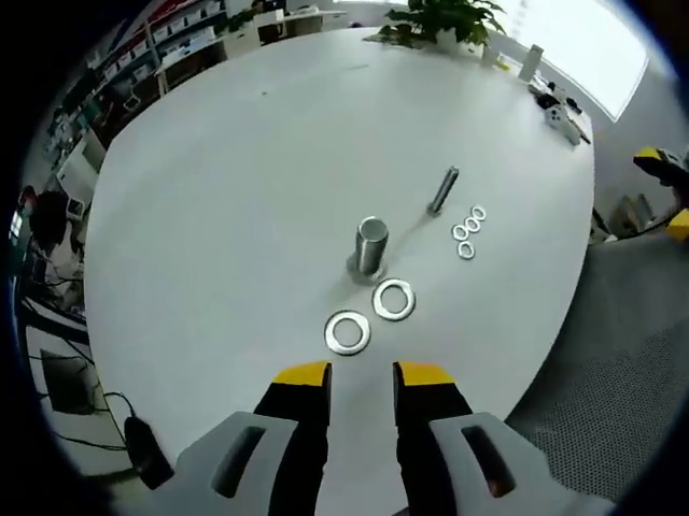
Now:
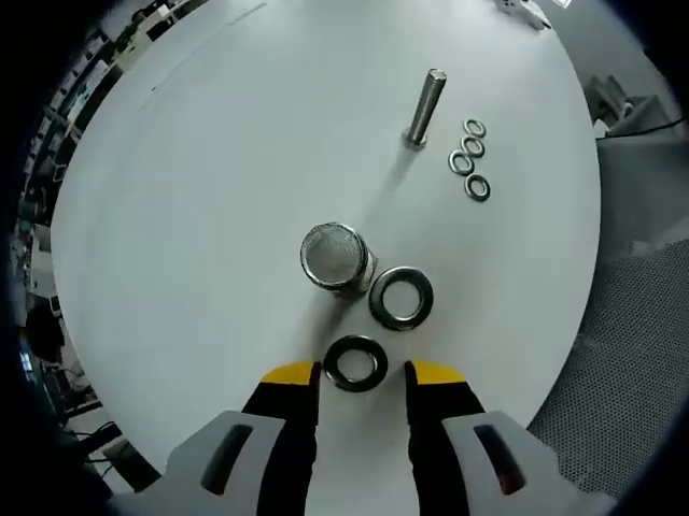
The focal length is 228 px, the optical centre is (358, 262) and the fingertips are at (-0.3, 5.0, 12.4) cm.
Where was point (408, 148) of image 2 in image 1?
[427, 214]
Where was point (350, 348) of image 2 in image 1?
[347, 319]
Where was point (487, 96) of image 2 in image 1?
[502, 191]
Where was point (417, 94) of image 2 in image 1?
[441, 180]
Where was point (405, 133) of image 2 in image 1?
[429, 204]
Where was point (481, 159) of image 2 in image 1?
[475, 235]
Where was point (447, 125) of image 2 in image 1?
[459, 207]
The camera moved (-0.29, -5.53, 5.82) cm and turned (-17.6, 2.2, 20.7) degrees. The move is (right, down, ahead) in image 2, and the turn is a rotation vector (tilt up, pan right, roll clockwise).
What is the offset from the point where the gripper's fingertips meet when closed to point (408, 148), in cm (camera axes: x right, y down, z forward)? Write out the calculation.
In image 1: (427, 214)
Lens distortion: too large to triangulate
Depth by eye ≈ 13.0 cm
Right of the camera ≈ 3.2 cm
Down from the camera ≈ -7.2 cm
From the fingertips = (right, down, depth) − fingertips = (3.2, -7.2, 13.0) − (-0.3, 5.0, 12.4) = (3.5, -12.2, 0.6) cm
Is that point where the fingertips would close? no
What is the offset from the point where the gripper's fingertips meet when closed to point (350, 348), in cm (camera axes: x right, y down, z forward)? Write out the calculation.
In image 1: (347, 319)
Lens distortion: small
Corrected for the turn = (347, 319) rotated by (17.6, -2.2, -20.7) degrees = (347, 251)
Parallax in y = 251 − 348 = -97 px
Pixels from centre = 251 − 262 = -11 px
Depth = (focal length × move down − pixels from centre × move ahead) ÷ parallax = (228 × (-5.53) − (-11) × 5.82) ÷ (-97) = (-1260.84 − (-64.02)) ÷ (-97) = -1196.82 ÷ (-97) = 12.3 cm
Right of the camera ≈ -0.4 cm
Down from the camera ≈ 4.9 cm
From the fingertips = (right, down, depth) − fingertips = (-0.4, 4.9, 12.3) − (-0.3, 5.0, 12.4) = (-0.1, -0.1, -0.1) cm
Is that point where the fingertips would close? yes
